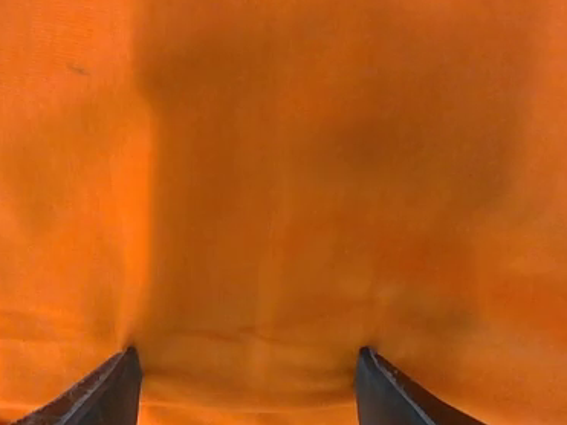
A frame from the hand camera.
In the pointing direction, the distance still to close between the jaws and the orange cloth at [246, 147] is 2 cm.
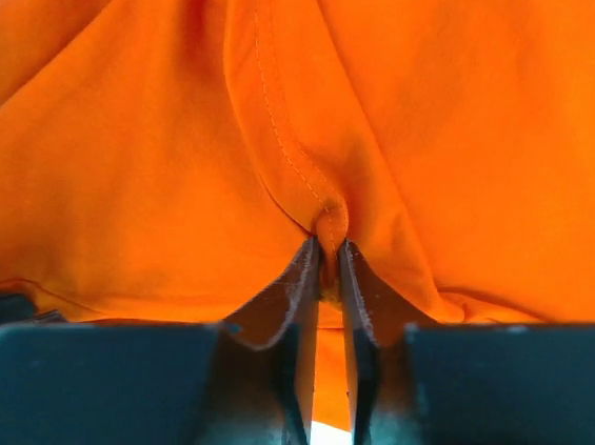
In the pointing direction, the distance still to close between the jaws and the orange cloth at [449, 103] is 4 cm.
